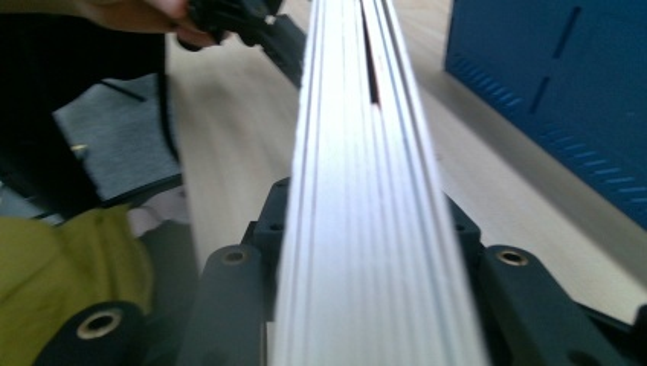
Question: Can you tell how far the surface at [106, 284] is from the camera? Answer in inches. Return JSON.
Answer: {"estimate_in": 9.0}

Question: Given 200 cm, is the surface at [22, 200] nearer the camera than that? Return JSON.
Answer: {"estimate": true}

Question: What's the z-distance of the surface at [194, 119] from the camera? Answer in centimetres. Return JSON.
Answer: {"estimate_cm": 26.2}

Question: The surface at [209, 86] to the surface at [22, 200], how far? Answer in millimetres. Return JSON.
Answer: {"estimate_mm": 1574}

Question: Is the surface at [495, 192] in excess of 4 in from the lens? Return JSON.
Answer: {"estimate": true}

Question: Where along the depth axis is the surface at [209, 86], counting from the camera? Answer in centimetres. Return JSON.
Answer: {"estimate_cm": 29.0}

